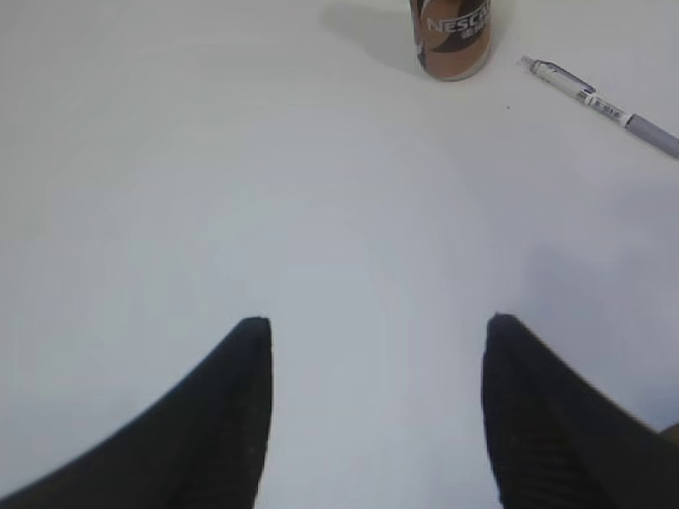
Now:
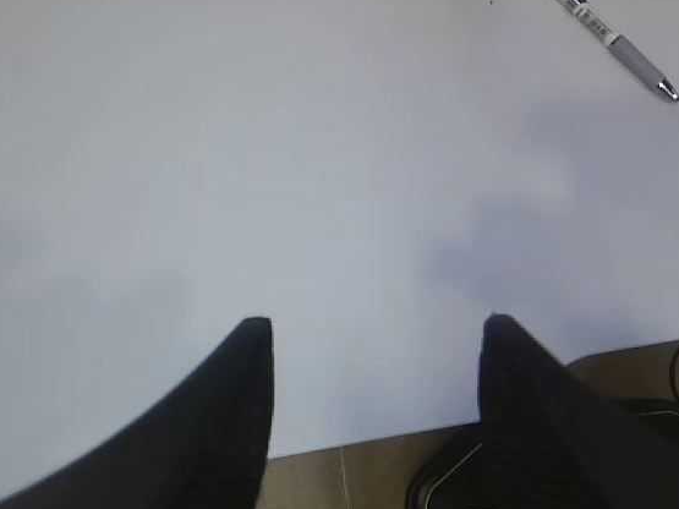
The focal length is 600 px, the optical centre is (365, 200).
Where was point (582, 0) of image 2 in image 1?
[591, 91]
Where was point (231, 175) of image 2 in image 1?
[298, 297]
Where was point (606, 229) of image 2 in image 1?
[662, 295]
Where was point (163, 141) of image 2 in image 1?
[235, 276]
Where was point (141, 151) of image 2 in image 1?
[217, 288]
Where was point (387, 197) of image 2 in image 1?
[443, 296]
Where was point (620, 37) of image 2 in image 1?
[634, 116]
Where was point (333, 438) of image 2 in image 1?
out of view
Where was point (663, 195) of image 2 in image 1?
out of view
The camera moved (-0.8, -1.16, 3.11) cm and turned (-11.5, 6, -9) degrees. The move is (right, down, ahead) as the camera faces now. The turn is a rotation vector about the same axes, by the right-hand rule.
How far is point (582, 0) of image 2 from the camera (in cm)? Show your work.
Match in image 1: (591, 91)
Lens distortion: small
Corrected for the turn = (591, 91) rotated by (11.5, -6, 9) degrees = (555, 0)
Disparity in x = 555 − 582 = -27 px
Pixels from centre = 555 − 365 = 190 px
Depth = (focal length × move right − pixels from centre × move ahead) ÷ disparity = (600 × (-0.8) − 190 × 3.11) ÷ (-27) = (-480 − 590.9) ÷ (-27) = -1070.9 ÷ (-27) = 39.7 cm
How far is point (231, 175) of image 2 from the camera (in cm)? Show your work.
Match in image 1: (298, 297)
Lens distortion: small
Corrected for the turn = (298, 297) rotated by (11.5, -6, 9) degrees = (229, 160)
Disparity in y = 160 − 175 = -15 px
Pixels from centre = 160 − 200 = -40 px
Depth = (focal length × move down − pixels from centre × move ahead) ÷ disparity = (600 × (-1.16) − (-40) × 3.11) ÷ (-15) = (-696 − (-124.4)) ÷ (-15) = -571.6 ÷ (-15) = 38.1 cm
